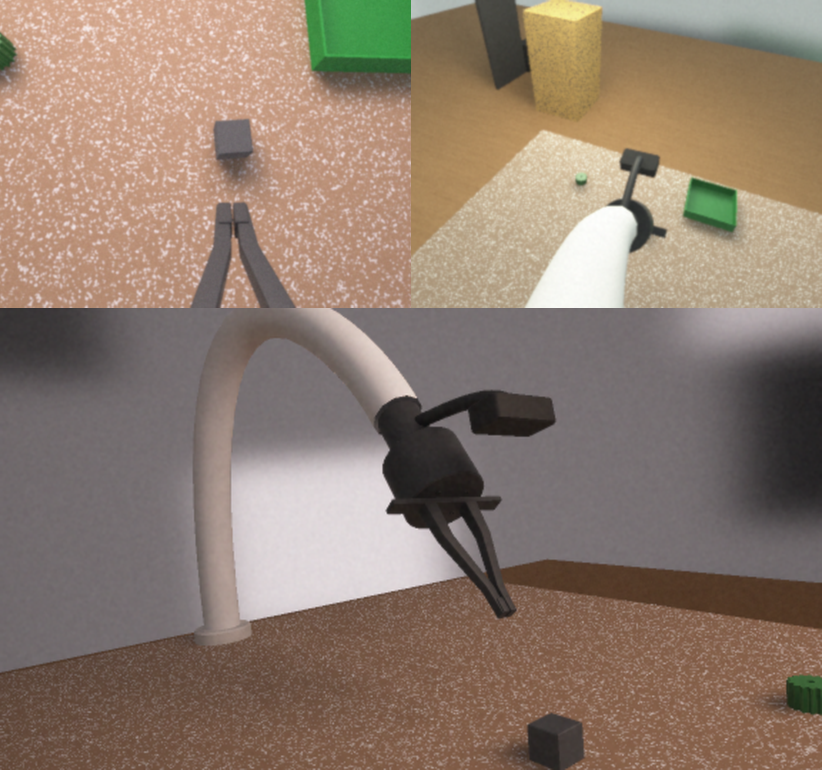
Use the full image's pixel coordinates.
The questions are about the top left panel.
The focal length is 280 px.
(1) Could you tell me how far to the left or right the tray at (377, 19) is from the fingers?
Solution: Right 176 mm
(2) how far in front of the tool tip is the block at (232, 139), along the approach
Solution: 95 mm
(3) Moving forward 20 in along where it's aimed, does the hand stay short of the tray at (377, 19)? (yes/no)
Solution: No
